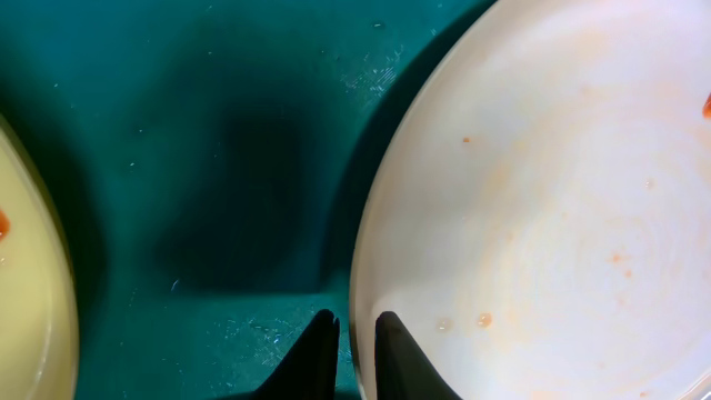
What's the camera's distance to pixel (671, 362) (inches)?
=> I'd say 5.6 inches.
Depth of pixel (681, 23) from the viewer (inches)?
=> 4.2 inches or so.
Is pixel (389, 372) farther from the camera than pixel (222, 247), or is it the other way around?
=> Probably pixel (222, 247).
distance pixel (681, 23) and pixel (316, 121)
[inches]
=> It comes to 4.4 inches.
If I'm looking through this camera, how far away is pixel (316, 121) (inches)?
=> 3.9 inches from the camera.
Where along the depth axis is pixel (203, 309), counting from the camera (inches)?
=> It's roughly 4.1 inches from the lens.
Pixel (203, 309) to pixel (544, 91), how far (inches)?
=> It comes to 4.7 inches.
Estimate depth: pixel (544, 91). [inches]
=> 4.2 inches or so.
